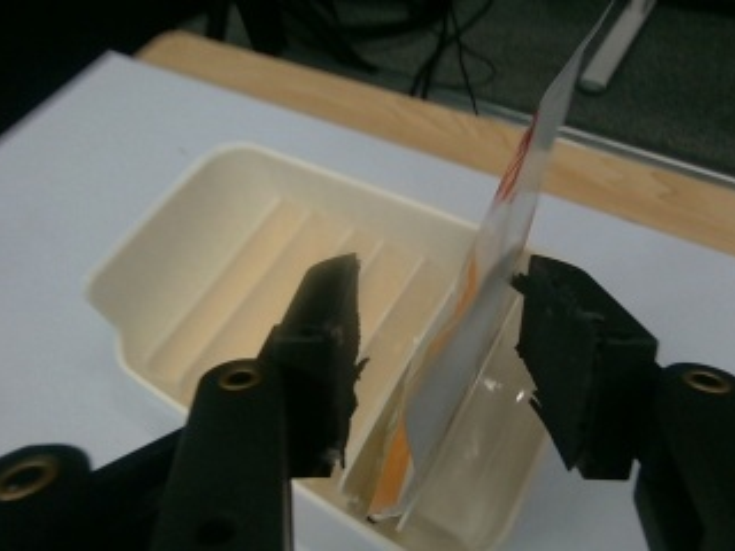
Out of the surface at (x=593, y=359) and the surface at (x=678, y=251), closest to the camera is the surface at (x=593, y=359).
The camera sees the tray at (x=168, y=265) at a depth of 30cm.
Between the surface at (x=308, y=141) and the surface at (x=432, y=86), the one more in the foreground is the surface at (x=308, y=141).
Going straight from the tray at (x=168, y=265) to the surface at (x=678, y=251) covers 33cm.
The surface at (x=125, y=398) and the surface at (x=630, y=405) differ in depth, and the closer of them is the surface at (x=630, y=405).
